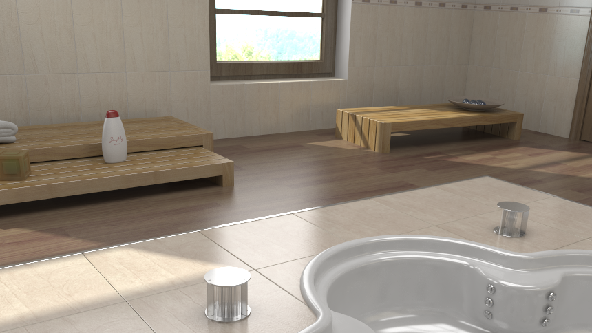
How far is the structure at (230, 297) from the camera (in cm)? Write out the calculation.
Opposite edges: (227, 266), (227, 322)
Physical size ≈ 18.3 cm
Apparent size = 322 − 266 = 56 px
Focal length ≈ 610 px
Depth = focal length × physical size ÷ apparent size = 610 × 18.3 ÷ 56 = 199.3 cm
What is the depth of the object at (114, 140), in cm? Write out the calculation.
Opposite edges: (114, 110), (114, 163)
Physical size ≈ 27.8 cm
Apparent size = 163 − 110 = 53 px
Depth = focal length × physical size ÷ apparent size = 610 × 27.8 ÷ 53 = 320.0 cm
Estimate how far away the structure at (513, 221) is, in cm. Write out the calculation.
Opposite edges: (514, 201), (509, 237)
Physical size ≈ 16.9 cm
Apparent size = √((514 − 509)² + (237 − 201)²) = 36 px
Depth = focal length × physical size ÷ apparent size = 610 × 16.9 ÷ 36 = 286.4 cm
